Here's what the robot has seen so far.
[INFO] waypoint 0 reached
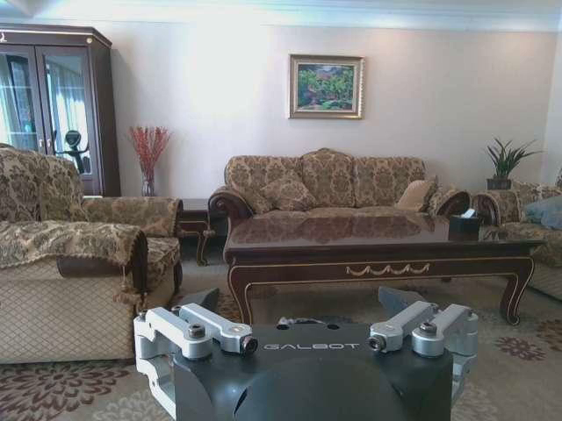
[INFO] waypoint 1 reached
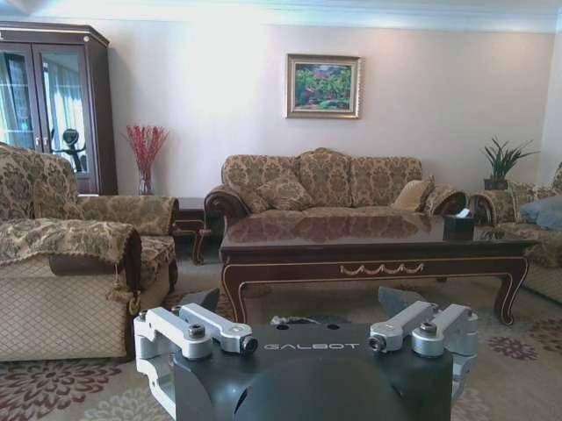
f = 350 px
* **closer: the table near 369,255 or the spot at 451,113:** the table near 369,255
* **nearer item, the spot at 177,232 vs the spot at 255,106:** the spot at 177,232
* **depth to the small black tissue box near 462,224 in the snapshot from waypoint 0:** 2.02 meters
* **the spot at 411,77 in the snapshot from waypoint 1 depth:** 3.74 meters
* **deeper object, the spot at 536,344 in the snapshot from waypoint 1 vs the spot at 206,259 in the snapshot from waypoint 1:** the spot at 206,259 in the snapshot from waypoint 1
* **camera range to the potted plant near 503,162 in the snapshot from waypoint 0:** 3.67 meters
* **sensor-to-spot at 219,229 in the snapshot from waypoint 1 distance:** 3.43 meters
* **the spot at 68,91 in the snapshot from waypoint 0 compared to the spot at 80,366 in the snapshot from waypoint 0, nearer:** the spot at 80,366 in the snapshot from waypoint 0
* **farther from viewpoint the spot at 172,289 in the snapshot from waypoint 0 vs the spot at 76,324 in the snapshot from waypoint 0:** the spot at 172,289 in the snapshot from waypoint 0
